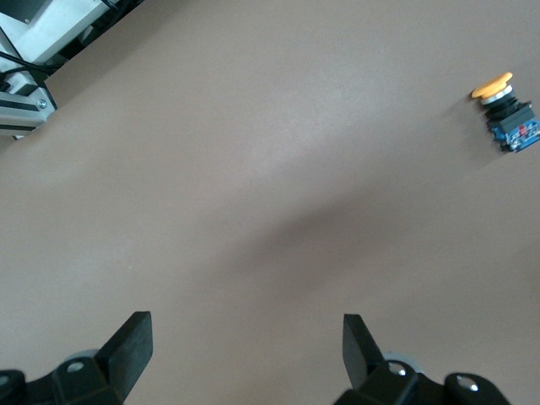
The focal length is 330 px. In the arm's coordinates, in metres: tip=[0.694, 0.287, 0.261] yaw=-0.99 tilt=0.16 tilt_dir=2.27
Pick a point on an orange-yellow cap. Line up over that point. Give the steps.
Orange-yellow cap: at (495, 84)
Going straight down, the gripper lands at: (293, 222)
Gap right in the image ≈ 0.215 m
Gap up in the image ≈ 0.156 m
Image right, in the arm's axes = (cos(yaw), sin(yaw)) = (cos(-0.99), sin(-0.99)) = (0.549, -0.836)
Image up, in the arm's axes = (-sin(yaw), cos(yaw)) = (0.836, 0.549)
Move = gap right × image right + gap up × image up = 0.215 × (0.549, -0.836) + 0.156 × (0.836, 0.549) = (0.248, -0.094) m
New position = tip + move = (0.694, 0.287) + (0.248, -0.094) = (0.942, 0.193) m
Distance to move = √(0.248² + (-0.094)²) = 0.265 m
Lined up already (within 0.02 m)? 0.265 ≥ 0.02, so no
